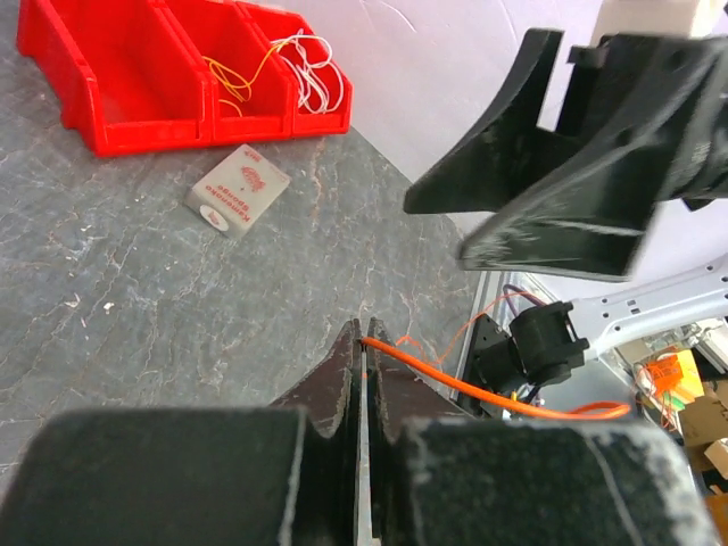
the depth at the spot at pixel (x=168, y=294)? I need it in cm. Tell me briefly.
Depth: 40.1 centimeters.

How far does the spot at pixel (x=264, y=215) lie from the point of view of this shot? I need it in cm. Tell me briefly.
Around 52.0 centimeters.

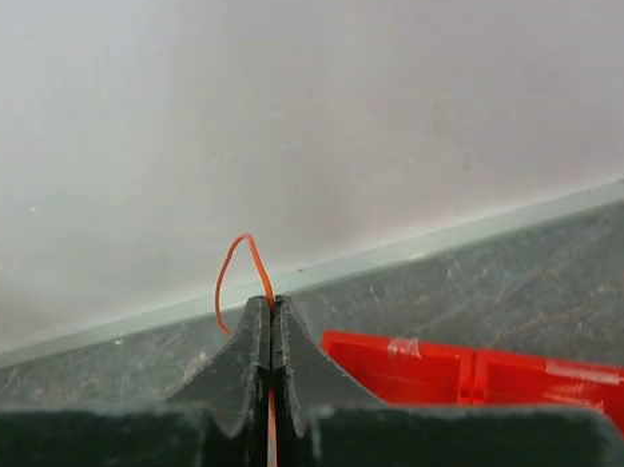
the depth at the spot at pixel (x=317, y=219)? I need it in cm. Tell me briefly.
Depth: 51.7 centimeters.

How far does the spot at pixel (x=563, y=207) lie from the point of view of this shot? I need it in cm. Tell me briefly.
Around 54.1 centimeters.

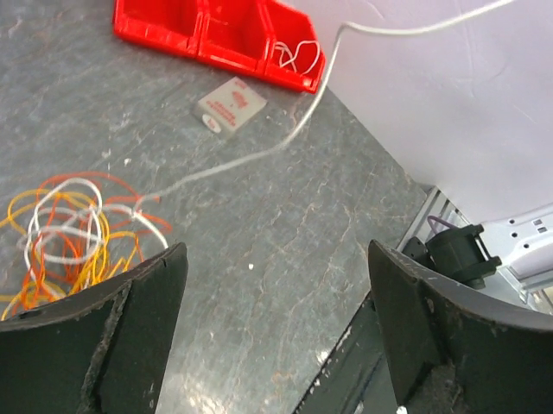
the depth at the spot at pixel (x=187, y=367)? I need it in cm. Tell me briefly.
Depth: 33.9 centimeters.

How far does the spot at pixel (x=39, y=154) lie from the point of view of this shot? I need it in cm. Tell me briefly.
Around 36.8 centimeters.

